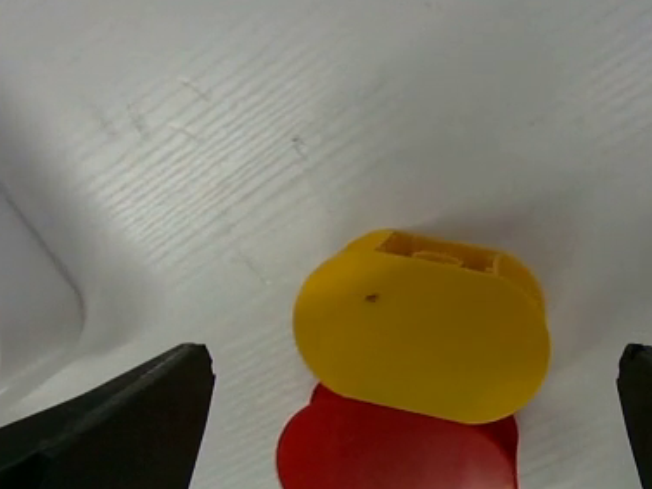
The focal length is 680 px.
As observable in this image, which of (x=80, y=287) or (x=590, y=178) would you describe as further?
(x=80, y=287)

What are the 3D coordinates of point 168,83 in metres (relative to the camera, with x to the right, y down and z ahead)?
(-0.045, -0.046, 0.204)

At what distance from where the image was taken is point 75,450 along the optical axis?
0.097 m

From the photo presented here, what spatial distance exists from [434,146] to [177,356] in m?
0.090

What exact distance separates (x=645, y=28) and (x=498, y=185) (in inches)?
2.16

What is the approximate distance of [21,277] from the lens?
20.5 centimetres

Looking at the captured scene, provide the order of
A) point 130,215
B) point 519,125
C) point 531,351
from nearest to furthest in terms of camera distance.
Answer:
point 531,351
point 519,125
point 130,215

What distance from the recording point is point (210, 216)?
0.207m

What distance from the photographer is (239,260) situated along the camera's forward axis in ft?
0.679

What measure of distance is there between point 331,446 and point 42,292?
97 mm

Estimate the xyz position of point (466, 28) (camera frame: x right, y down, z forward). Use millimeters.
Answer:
(37, -57, 179)

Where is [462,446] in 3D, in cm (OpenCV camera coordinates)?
(3.4, 5.0, 16.5)

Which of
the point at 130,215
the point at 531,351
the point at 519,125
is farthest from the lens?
the point at 130,215

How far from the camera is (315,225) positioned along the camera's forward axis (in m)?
0.199

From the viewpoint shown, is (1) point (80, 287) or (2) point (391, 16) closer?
(2) point (391, 16)

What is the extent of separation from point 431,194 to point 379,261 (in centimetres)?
3.5

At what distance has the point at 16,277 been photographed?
0.204m

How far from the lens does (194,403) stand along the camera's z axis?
0.473ft

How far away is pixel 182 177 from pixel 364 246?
0.063 m

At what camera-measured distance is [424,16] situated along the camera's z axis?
0.181 metres

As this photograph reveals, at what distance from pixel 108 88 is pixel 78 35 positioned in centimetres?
1.7

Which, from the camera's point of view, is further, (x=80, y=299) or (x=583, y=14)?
(x=80, y=299)

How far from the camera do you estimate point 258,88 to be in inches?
7.75
